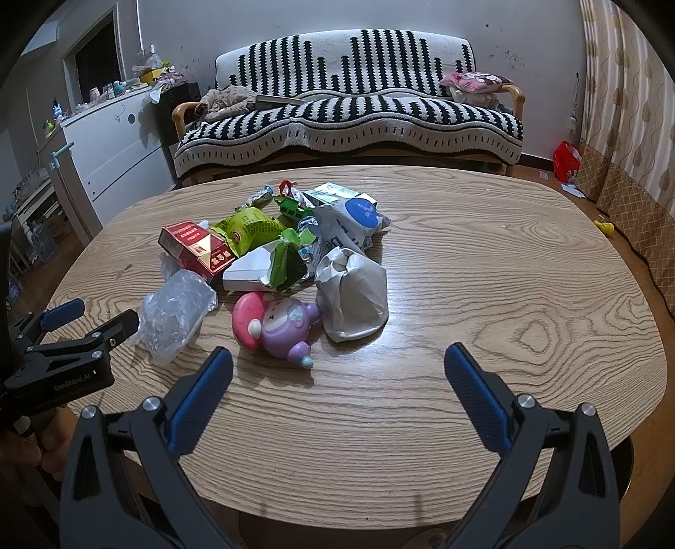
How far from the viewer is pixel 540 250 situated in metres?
0.283

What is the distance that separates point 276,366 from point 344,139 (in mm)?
952

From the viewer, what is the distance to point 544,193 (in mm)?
401

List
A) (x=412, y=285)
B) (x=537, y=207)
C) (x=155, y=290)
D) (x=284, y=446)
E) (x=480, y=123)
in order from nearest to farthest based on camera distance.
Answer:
1. (x=284, y=446)
2. (x=412, y=285)
3. (x=155, y=290)
4. (x=537, y=207)
5. (x=480, y=123)

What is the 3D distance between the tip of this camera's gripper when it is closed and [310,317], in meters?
0.090

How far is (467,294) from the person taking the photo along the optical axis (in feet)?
0.806

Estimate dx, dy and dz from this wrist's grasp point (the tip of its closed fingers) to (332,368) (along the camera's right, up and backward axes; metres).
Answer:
(-0.006, -0.040, -0.077)

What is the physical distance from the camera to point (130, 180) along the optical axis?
108.3 cm

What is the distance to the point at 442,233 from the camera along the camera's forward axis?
31.8 centimetres

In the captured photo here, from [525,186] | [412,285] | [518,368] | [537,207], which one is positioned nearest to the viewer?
[518,368]

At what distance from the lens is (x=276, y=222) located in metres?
0.319

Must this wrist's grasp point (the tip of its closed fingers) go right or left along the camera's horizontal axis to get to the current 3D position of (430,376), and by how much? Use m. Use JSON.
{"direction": "right", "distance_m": 0.074}

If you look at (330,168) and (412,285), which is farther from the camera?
(330,168)

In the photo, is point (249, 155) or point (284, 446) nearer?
point (284, 446)

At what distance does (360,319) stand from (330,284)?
0.133 ft

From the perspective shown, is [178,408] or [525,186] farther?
[525,186]

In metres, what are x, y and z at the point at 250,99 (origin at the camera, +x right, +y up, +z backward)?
(-0.461, 0.929, -1.068)

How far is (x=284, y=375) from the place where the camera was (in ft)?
0.668

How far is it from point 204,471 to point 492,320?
0.293 m

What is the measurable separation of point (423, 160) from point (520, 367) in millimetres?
1008

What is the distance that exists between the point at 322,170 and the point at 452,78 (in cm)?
121.7

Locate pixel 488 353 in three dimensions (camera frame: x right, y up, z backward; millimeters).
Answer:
(136, -70, -197)

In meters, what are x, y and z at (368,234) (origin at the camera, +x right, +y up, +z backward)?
(0.031, 0.043, -0.264)

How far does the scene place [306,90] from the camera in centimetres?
117.8

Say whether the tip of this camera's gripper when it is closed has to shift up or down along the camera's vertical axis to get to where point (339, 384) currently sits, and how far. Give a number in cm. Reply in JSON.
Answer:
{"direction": "down", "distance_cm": 5.1}

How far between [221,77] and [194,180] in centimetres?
78.0

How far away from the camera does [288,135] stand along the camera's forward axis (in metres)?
0.918
